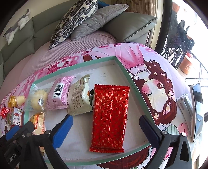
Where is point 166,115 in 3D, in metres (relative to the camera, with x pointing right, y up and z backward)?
(0.141, -0.054, -0.139)

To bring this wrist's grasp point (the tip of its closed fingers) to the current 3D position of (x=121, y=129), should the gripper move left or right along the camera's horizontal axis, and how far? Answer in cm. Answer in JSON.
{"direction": "right", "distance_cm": 2.5}

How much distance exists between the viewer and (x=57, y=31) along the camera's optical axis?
0.29 meters

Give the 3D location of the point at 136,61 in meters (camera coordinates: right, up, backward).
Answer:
(0.103, 0.098, -0.237)

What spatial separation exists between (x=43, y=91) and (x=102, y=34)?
42.9cm

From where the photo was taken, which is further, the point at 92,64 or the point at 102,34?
the point at 102,34

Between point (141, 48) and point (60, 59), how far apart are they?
359mm

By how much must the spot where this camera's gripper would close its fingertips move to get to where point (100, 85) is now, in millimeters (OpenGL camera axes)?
(-10, 48, -8)

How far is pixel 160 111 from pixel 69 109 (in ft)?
0.67

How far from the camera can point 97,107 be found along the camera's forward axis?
0.418 ft

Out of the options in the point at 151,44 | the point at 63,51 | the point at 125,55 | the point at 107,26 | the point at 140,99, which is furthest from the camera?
the point at 151,44

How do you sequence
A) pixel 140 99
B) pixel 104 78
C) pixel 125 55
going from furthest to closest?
pixel 125 55, pixel 104 78, pixel 140 99

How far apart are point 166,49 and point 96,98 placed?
4.041ft

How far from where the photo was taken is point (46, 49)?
372 millimetres

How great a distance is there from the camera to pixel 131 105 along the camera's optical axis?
6.27 inches

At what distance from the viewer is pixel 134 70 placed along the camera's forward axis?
0.21 meters

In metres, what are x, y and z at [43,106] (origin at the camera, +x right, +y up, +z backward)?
(-0.139, -0.033, -0.138)

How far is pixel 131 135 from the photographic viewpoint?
0.13 metres

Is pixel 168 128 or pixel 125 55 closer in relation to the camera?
pixel 168 128

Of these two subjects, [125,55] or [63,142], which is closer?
[63,142]

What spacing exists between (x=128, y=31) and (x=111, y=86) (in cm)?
36.5

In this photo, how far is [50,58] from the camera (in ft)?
1.01

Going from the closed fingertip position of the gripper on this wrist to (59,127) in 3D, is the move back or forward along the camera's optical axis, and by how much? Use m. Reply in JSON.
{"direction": "back", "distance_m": 0.055}

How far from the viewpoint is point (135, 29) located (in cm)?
29.9

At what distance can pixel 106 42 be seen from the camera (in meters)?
0.36

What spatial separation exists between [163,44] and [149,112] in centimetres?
91.0

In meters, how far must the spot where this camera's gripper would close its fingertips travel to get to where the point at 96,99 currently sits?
0.03
